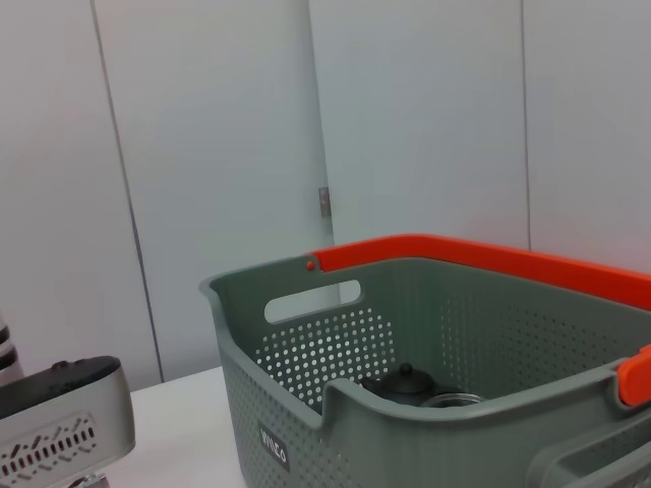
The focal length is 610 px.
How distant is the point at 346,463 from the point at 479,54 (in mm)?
378

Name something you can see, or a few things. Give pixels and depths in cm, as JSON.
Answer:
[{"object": "small dark lidded pot", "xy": [405, 380], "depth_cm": 61.9}, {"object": "grey perforated storage bin", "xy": [305, 427], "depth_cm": 37.1}]

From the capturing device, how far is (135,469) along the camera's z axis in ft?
2.045

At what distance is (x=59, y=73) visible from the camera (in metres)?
0.708

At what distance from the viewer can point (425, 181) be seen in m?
0.652

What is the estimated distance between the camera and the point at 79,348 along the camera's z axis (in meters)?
0.789

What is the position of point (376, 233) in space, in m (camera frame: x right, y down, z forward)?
(0.056, -0.018, 0.757)

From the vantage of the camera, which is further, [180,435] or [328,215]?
[328,215]

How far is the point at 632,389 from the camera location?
31.0 centimetres

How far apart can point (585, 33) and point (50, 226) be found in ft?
2.001

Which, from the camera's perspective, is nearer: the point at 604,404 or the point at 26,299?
the point at 604,404

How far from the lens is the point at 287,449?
1.345ft

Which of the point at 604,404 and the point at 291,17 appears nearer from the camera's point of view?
the point at 604,404

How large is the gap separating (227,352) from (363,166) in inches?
13.46

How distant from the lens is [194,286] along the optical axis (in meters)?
0.822

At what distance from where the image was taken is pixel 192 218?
31.49 inches

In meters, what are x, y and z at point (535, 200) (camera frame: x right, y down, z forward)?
(0.174, -0.040, 0.528)

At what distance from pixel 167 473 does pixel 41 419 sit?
252mm
